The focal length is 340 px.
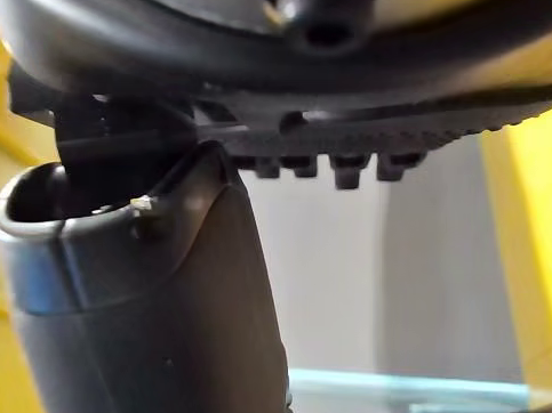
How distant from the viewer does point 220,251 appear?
0.066 meters

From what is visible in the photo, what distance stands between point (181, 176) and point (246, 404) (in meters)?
0.048

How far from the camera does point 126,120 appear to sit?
2.57 inches

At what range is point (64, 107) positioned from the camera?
0.214 feet

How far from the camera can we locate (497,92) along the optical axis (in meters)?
0.064

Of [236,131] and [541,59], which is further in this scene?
[236,131]

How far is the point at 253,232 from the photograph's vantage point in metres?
0.080

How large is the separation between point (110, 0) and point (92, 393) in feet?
0.208

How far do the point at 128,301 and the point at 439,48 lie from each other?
0.064 m

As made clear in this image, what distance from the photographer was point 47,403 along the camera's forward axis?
0.215ft

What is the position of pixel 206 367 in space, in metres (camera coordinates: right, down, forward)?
(-0.013, 0.029, 0.063)

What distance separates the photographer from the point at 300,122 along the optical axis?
7.4 cm

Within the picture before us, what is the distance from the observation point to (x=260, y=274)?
81 mm

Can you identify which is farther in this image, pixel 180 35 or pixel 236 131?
pixel 236 131

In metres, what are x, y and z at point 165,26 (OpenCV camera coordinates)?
(-0.016, -0.026, 0.051)

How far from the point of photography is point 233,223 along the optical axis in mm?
72

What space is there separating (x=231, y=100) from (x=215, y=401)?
2.17 inches

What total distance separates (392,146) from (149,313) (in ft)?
0.213

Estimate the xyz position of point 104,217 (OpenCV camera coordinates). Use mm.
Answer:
(-27, 2, 56)

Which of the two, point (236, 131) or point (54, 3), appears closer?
point (54, 3)

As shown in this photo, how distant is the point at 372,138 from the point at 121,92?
53 millimetres
